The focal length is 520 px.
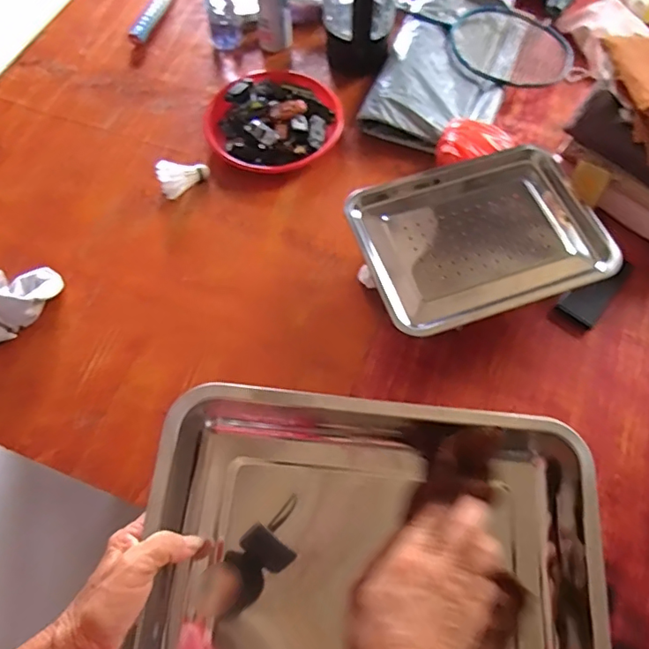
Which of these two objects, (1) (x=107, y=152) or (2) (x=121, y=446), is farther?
(1) (x=107, y=152)

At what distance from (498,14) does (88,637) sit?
126.9 cm

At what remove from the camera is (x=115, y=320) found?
0.83 metres

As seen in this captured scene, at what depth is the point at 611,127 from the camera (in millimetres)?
837

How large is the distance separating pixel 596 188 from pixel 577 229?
12.7cm

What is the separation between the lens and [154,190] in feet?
3.13

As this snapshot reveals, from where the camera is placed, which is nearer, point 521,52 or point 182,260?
point 182,260

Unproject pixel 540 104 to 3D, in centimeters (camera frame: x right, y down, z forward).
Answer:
(42.2, -42.9, 103.0)

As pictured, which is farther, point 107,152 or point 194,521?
point 107,152

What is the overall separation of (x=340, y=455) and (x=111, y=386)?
0.48 m

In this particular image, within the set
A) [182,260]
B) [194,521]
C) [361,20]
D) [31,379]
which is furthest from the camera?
[361,20]

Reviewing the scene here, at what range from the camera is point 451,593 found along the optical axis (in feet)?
1.19

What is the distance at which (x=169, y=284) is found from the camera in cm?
85.7

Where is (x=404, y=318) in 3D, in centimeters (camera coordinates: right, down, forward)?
(10.7, -0.8, 70.5)

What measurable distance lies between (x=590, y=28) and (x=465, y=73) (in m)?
0.29

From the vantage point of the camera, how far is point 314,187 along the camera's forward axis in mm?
943

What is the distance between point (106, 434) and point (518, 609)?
57.4cm

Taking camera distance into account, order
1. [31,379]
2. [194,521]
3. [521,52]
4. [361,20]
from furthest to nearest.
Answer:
[521,52] > [361,20] > [31,379] > [194,521]

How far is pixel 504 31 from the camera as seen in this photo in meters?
1.11

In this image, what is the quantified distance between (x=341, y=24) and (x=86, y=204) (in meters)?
0.59

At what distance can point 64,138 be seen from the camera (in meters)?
1.03

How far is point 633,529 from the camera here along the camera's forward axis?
685mm

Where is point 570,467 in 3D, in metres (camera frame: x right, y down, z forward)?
(0.205, 0.119, 0.433)
